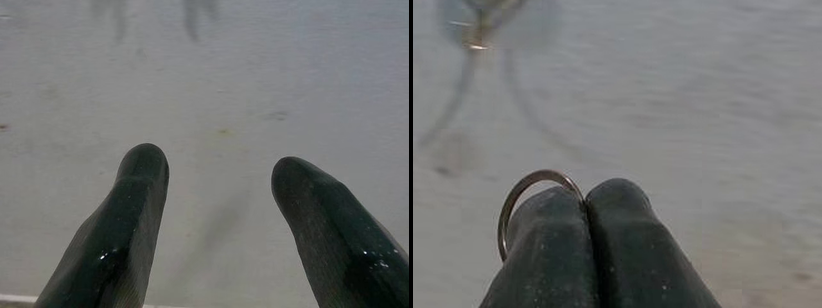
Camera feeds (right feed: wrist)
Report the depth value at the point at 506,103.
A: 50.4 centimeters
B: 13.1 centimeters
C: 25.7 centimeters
C
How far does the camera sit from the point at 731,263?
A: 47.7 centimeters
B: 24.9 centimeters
B
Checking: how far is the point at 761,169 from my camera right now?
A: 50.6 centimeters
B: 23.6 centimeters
B
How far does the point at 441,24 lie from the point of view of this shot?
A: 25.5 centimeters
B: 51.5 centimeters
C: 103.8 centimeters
A
